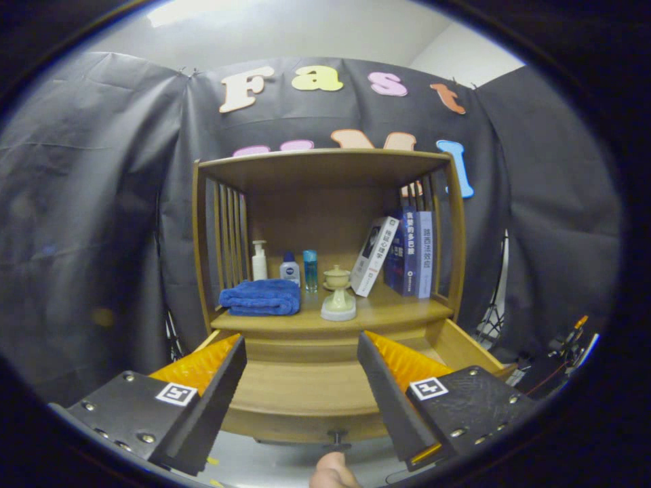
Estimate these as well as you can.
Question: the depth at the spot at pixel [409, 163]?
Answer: Somewhere near 456 millimetres.

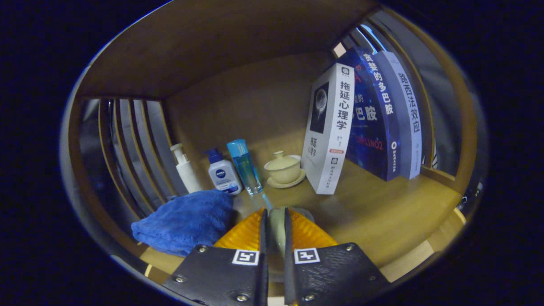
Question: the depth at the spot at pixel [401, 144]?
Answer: Somewhere near 173 millimetres.

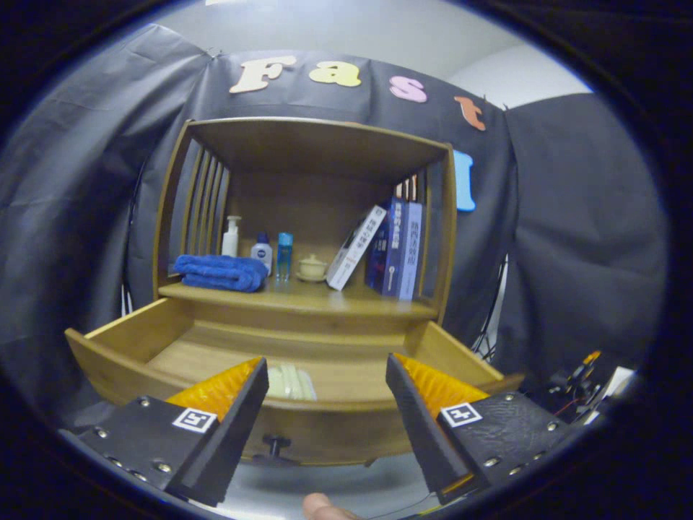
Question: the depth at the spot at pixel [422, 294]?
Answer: Somewhere near 548 millimetres.

